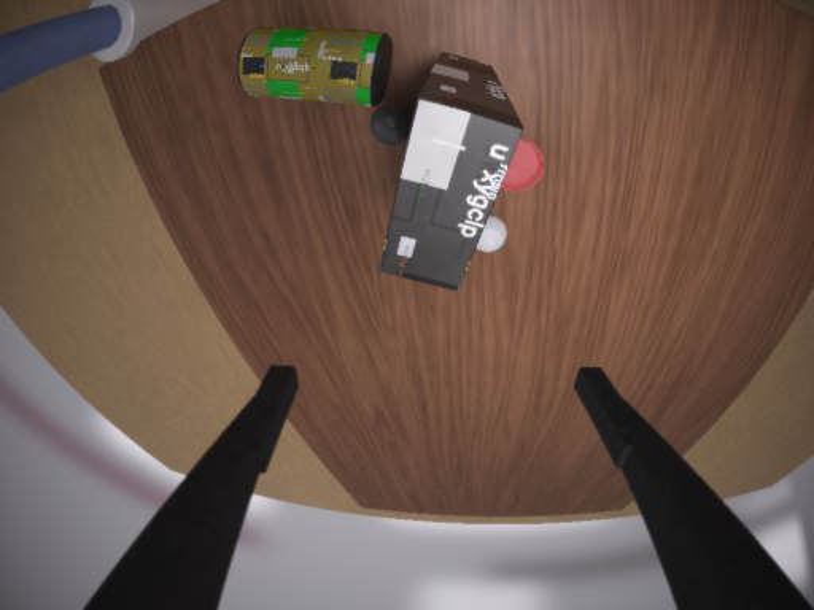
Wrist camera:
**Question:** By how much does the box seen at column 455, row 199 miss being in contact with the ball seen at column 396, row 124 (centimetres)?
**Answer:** 0.7

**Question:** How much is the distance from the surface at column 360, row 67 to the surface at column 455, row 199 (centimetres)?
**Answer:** 16.0

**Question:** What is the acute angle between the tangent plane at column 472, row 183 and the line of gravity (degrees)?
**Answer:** 90

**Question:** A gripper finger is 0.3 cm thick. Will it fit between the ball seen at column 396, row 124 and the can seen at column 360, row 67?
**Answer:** yes

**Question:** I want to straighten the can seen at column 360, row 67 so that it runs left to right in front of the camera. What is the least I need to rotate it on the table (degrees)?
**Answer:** 8

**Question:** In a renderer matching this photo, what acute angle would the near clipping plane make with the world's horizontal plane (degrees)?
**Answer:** 45

